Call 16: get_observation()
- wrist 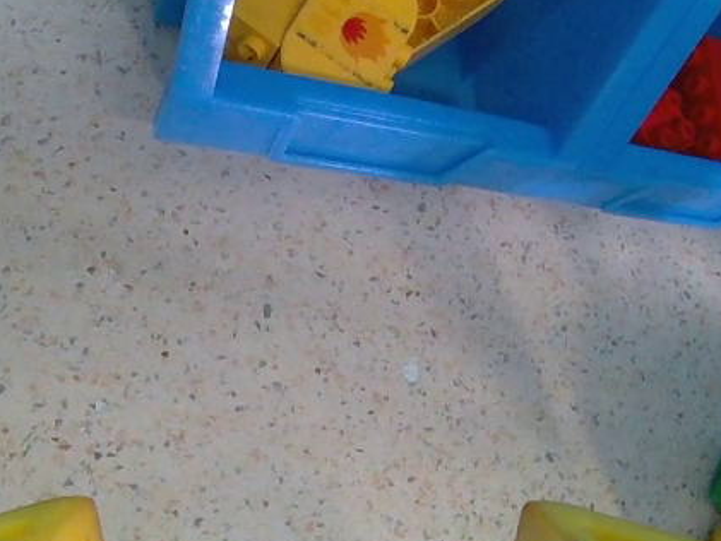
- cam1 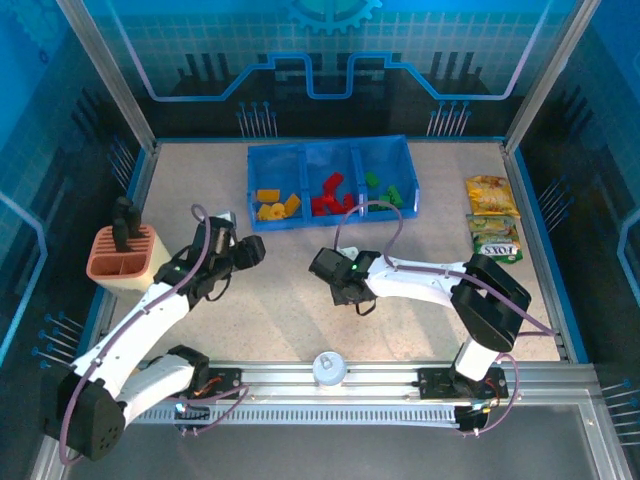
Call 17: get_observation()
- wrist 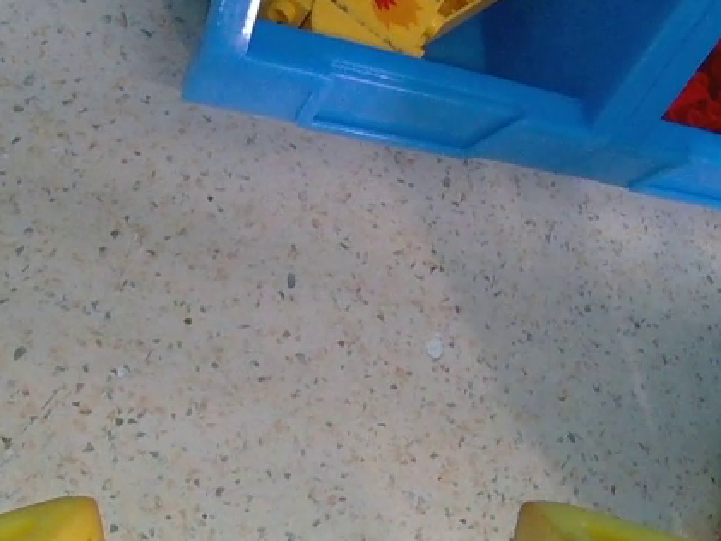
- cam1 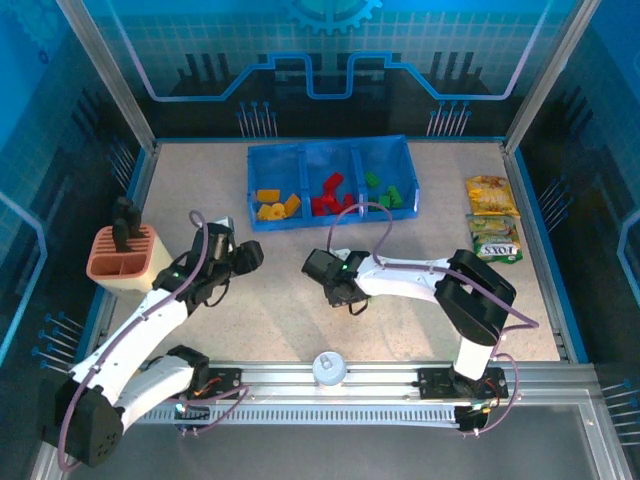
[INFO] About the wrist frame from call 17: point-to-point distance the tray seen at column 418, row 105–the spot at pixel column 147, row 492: 6.1 inches
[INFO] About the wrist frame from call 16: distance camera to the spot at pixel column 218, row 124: 8.3 inches
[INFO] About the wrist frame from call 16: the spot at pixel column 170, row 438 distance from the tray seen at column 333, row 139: 4.6 inches
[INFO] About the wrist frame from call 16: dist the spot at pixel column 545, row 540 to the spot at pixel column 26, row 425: 6.8 inches
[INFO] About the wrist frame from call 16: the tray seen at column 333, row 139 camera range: 9.1 inches
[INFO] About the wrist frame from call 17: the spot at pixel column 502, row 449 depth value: 10.5 inches
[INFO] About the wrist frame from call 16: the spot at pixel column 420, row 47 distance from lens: 11.0 inches
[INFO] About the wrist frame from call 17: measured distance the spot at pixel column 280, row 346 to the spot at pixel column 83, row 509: 6.1 inches
